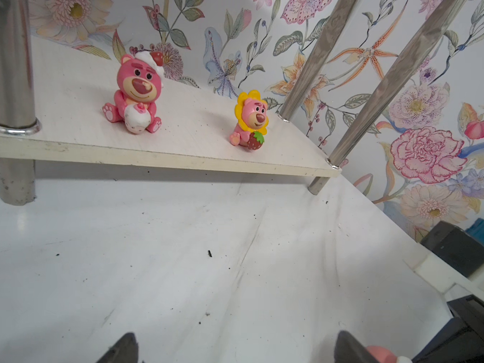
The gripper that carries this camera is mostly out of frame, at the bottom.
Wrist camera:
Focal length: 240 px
For the fingertips to be even with the chrome leg at [15, 171], the arm must advance 11.4 centimeters.
Expressed in the hand's own frame, the displacement to the pink-and-white toy at [141, 72] is 7.9 centimeters left, 9.3 centimeters up and 17.2 centimeters forward.
To center the chrome leg at [15, 171] on the tool axis, the gripper moves 16.5 centimeters left and 3.0 centimeters up.
